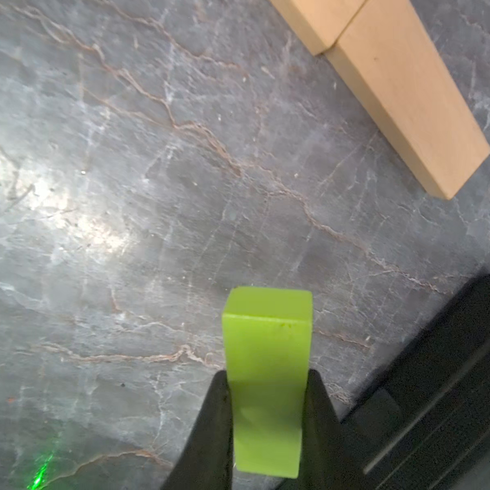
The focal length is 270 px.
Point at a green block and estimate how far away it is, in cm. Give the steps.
Pixel: (268, 317)
Opposite edges: (227, 379), (306, 384)
Apparent size = √((306 - 227)² + (384 - 379)²) = 79 px
Physical size ≈ 2.4 cm
Distance = focal length × physical size / apparent size = 270 × 2.4 / 79 = 8.2 cm
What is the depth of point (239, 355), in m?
0.08
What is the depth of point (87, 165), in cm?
10.6
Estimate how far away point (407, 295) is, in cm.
17.1
